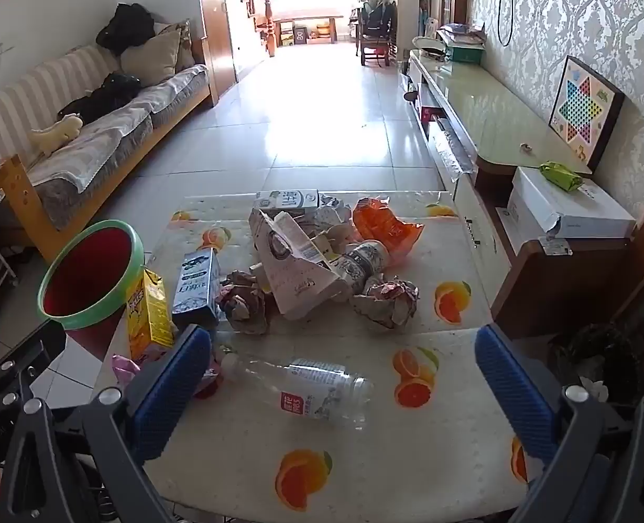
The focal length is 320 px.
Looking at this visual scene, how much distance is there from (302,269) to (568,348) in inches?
22.79

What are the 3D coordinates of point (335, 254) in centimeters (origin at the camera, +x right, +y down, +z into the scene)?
(1.9, -0.9, 46.1)

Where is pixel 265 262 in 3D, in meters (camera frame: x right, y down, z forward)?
(-0.071, 0.001, 0.402)

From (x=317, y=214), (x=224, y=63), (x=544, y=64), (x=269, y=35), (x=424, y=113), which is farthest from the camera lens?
(x=269, y=35)

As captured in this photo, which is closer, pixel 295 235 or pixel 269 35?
pixel 295 235

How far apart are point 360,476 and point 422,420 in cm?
9.1

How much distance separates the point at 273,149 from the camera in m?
1.664

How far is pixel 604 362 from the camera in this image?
0.515m

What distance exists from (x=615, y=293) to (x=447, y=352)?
2.298 ft

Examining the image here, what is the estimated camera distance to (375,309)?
0.365 metres

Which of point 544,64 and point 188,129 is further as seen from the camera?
point 188,129

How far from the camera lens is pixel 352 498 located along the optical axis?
0.843 ft

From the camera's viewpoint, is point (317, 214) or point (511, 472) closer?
point (511, 472)

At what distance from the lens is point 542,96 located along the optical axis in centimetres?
93.7

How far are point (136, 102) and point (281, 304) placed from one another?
1730 millimetres

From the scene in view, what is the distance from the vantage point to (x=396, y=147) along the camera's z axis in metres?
1.599

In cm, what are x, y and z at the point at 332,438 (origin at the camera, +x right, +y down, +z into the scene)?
(0.8, 18.8, 30.5)

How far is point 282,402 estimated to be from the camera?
29.8 cm

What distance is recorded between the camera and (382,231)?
0.457 meters

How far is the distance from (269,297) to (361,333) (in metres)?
0.128

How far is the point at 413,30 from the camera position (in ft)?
8.299

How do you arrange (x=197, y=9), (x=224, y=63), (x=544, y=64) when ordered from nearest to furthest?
1. (x=544, y=64)
2. (x=197, y=9)
3. (x=224, y=63)

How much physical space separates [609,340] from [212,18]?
3083 mm
